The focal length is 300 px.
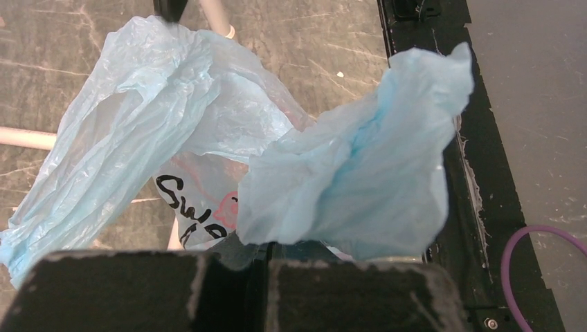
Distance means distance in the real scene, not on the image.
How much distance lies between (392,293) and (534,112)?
49.2cm

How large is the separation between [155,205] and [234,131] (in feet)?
0.710

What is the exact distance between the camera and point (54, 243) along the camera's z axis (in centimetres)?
14.9

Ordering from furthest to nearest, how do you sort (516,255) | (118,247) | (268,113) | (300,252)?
(118,247) → (516,255) → (268,113) → (300,252)

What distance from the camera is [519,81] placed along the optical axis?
0.414m

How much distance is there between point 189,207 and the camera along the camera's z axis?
0.262 m

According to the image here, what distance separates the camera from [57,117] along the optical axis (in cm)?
45.3

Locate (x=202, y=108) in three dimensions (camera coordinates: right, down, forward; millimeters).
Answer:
(-65, -43, 216)

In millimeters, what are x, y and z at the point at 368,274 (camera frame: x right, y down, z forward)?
(8, 12, 33)

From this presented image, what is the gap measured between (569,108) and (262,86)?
16.40 inches

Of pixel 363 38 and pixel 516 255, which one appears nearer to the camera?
pixel 516 255

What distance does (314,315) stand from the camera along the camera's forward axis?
0.030 meters

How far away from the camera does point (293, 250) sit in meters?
0.082

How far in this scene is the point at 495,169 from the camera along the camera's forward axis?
0.376 m

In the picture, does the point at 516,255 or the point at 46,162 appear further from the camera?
the point at 516,255

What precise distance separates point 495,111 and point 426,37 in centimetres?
14.9

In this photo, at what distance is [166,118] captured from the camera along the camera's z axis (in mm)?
191

